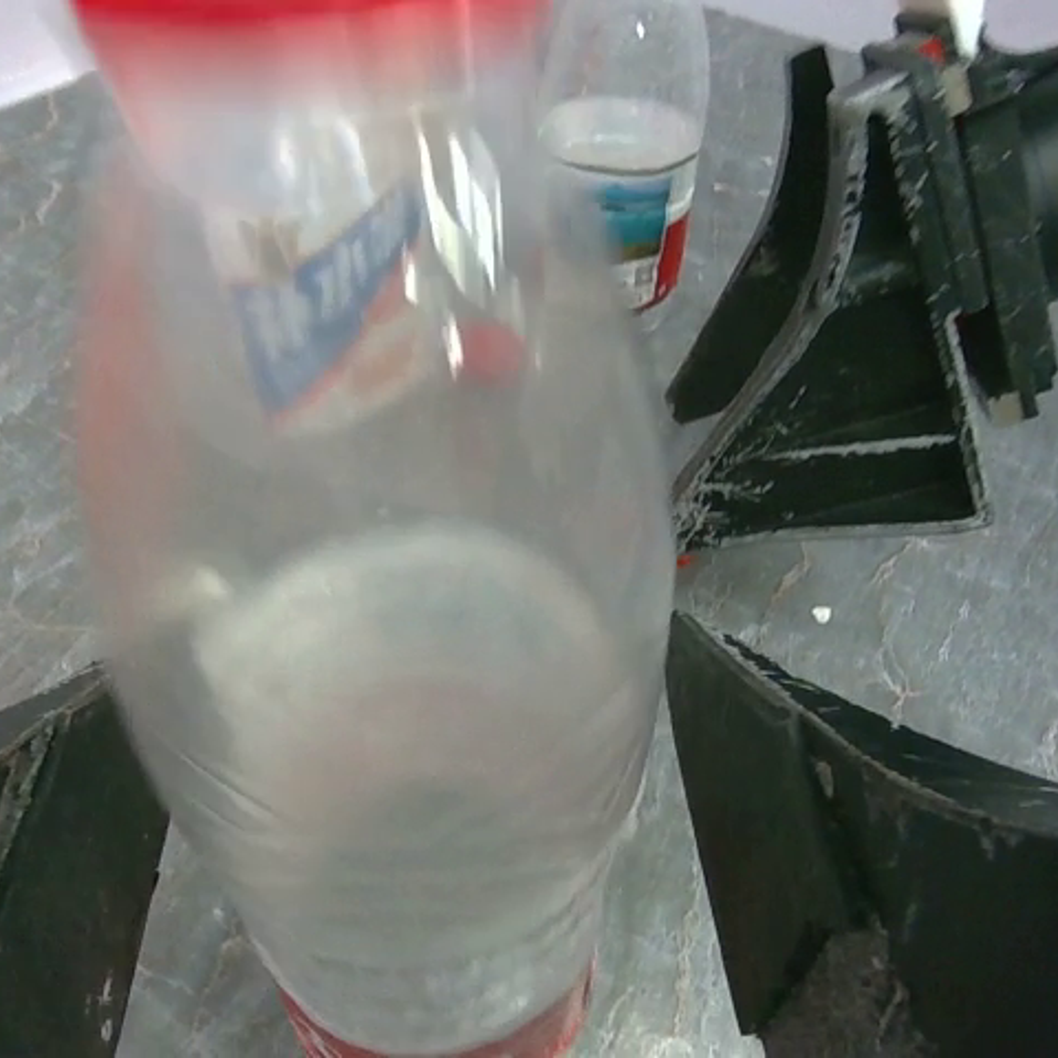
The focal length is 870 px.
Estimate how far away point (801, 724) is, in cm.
10.0
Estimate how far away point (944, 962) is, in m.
0.07
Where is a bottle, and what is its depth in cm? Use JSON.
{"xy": [622, 100], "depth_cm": 30.9}
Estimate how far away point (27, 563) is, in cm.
30.8
